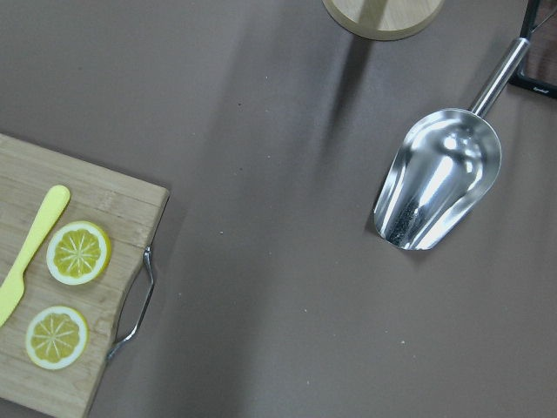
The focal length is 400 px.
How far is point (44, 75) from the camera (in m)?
0.45
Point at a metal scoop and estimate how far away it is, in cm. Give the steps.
Location: (446, 165)
Endpoints: (429, 115), (496, 177)
Size in the image = √((496 − 429)² + (177 − 115)²) = 91 px
Real size ≈ 9.3 cm
Distance = focal length × real size / size in the image = 400 × 9.3 / 91 = 40.9 cm
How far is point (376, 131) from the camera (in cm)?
44.0
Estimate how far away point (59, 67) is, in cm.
45.2
